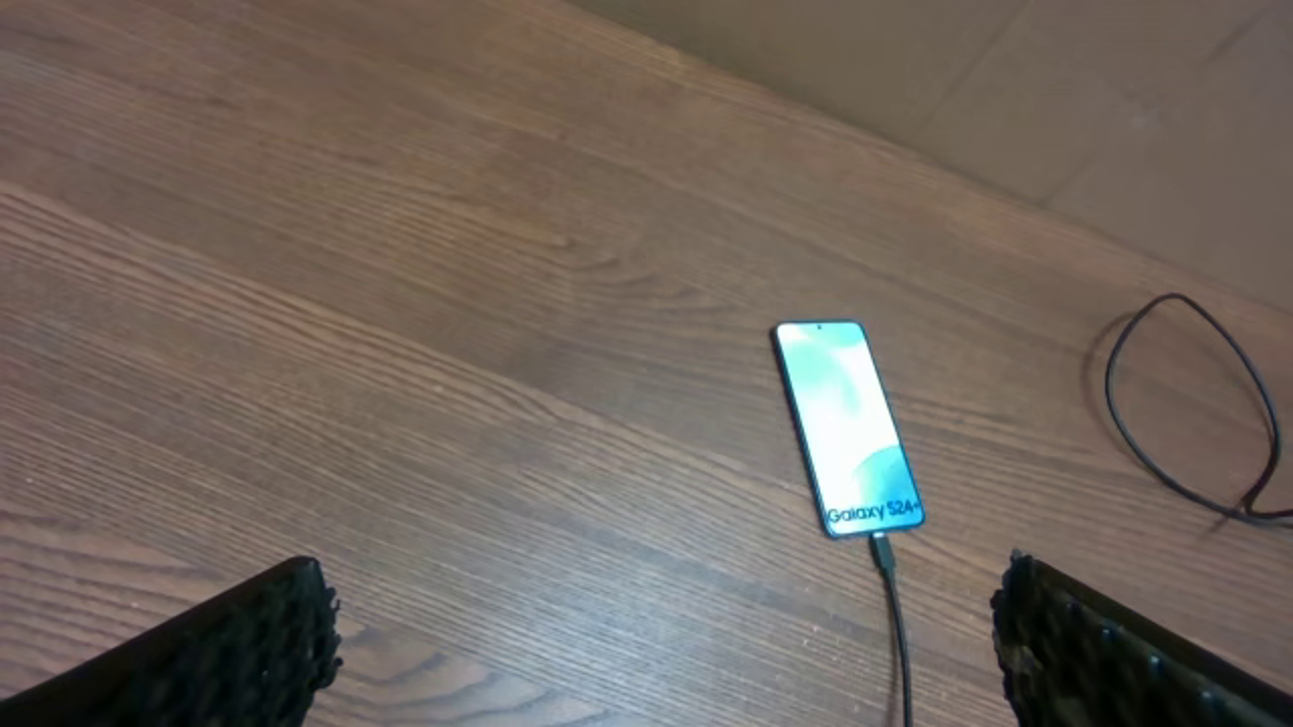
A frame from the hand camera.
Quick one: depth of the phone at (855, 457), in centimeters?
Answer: 44.9
